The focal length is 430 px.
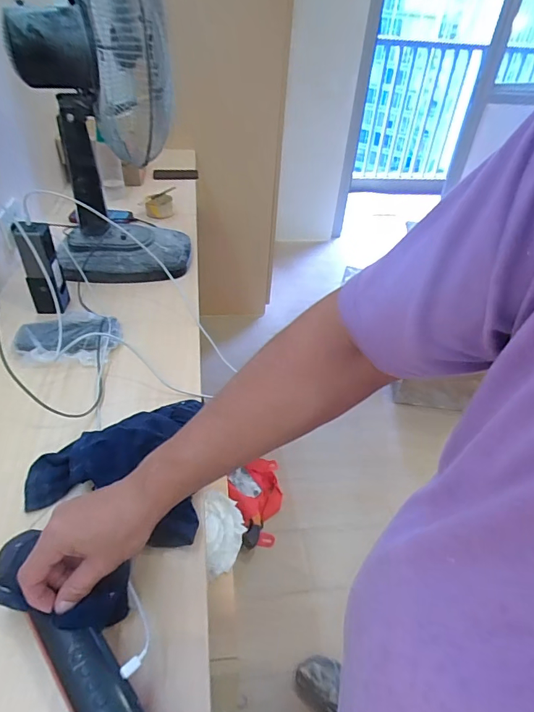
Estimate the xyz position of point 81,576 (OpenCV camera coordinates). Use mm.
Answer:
(-169, 202, 383)

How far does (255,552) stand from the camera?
1334 millimetres

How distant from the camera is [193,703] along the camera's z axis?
39.7 centimetres

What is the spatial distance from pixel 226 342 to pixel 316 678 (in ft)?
4.51

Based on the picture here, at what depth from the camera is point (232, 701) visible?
1033 millimetres

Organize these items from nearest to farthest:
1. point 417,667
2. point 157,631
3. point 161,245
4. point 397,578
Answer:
1. point 417,667
2. point 397,578
3. point 157,631
4. point 161,245

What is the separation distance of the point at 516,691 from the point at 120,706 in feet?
1.07

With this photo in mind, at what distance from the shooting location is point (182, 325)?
85.7 cm

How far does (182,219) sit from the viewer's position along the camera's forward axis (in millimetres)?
1220

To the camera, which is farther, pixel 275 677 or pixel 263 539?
pixel 263 539

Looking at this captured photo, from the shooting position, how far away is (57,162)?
1.16 meters

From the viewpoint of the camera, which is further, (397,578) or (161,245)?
(161,245)

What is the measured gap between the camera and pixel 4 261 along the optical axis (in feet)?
2.96

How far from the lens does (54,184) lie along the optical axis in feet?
3.92

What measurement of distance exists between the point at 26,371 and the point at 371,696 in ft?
2.19

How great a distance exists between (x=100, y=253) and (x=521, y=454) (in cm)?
93.4

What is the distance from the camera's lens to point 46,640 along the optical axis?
1.245ft

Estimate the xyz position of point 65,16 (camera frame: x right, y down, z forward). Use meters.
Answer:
(-0.331, -0.557, 0.722)

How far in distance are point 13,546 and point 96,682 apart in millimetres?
163

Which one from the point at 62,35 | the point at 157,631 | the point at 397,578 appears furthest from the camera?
the point at 62,35

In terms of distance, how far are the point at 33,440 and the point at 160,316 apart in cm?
35.0

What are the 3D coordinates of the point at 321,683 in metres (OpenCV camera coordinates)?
(0.137, 0.830, 1.061)

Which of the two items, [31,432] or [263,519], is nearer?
[31,432]
